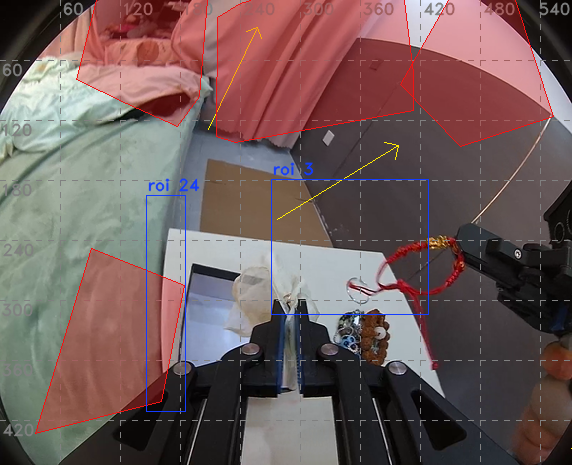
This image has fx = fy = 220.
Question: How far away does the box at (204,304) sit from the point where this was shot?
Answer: 0.233 metres

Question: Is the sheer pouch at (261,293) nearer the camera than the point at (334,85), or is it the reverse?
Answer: The sheer pouch at (261,293)

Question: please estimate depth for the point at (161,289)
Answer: 0.237 metres

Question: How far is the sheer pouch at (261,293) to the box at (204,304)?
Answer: 0.137 metres

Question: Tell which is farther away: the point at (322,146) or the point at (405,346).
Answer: The point at (322,146)

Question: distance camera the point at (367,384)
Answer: 0.062 metres

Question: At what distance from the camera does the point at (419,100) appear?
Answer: 0.684 metres

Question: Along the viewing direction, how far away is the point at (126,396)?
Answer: 0.131 metres

